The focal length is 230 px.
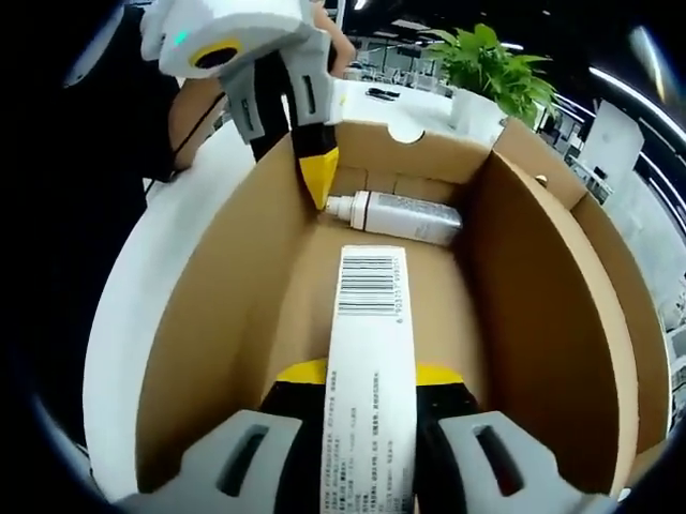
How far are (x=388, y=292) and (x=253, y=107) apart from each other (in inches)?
5.81

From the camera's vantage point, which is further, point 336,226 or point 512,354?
point 336,226

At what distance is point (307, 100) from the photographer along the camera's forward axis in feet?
0.359

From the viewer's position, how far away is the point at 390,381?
0.210 feet

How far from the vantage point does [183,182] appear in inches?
9.33

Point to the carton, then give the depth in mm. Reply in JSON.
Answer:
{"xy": [370, 375], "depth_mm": 66}

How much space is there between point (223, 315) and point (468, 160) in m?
0.196

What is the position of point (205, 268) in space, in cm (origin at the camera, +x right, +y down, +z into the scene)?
(-5.2, 0.2, 6.4)

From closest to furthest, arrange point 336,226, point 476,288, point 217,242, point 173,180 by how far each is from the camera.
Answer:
point 217,242 < point 476,288 < point 336,226 < point 173,180

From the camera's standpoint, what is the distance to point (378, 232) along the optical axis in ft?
0.619

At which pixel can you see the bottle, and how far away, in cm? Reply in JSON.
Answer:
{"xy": [398, 213], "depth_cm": 17.3}

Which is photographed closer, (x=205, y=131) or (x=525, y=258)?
(x=525, y=258)

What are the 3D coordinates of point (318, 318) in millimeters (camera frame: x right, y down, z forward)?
(-25, 36, 141)

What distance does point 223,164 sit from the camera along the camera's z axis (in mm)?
269

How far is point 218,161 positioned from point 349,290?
33.3 cm

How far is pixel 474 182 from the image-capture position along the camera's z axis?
17.1cm

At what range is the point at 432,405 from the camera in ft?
0.213

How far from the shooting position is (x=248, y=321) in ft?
0.313

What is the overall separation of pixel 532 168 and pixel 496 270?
4.64 inches
